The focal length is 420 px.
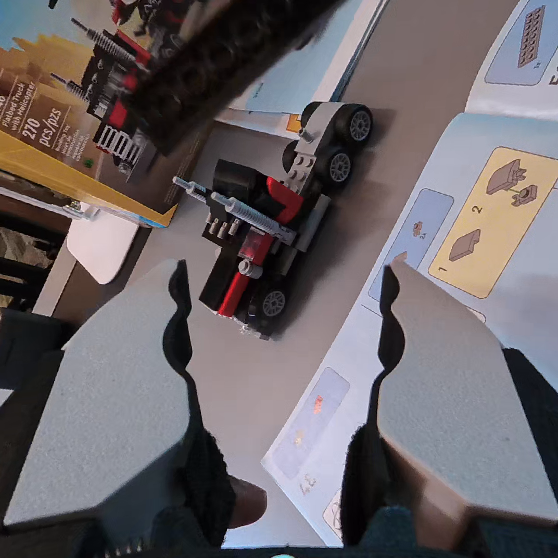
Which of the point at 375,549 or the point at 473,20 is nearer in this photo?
the point at 375,549

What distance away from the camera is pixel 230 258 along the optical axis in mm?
221

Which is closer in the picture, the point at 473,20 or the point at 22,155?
the point at 473,20

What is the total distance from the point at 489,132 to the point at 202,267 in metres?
0.197

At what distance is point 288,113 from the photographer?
0.917 feet

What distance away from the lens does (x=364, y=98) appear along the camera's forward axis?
9.48 inches

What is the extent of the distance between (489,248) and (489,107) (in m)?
0.066

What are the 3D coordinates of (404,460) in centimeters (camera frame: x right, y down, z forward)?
(2.0, 2.9, 6.6)

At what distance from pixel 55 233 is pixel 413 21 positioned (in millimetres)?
1904

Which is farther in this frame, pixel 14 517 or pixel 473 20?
pixel 473 20

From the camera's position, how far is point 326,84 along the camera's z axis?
25.9cm

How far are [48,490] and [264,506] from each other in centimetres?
9.6

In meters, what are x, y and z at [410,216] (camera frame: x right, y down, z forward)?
(0.062, -0.029, 0.196)

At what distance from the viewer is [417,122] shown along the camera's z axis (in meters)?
0.212

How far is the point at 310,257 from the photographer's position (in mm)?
235

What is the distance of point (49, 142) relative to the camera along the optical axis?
0.921 ft

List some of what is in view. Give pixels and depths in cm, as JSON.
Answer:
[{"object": "plate", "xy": [263, 27], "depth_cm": 9.4}, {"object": "grey table", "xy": [409, 27], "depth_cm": 23.3}]

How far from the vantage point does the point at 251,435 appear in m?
0.226
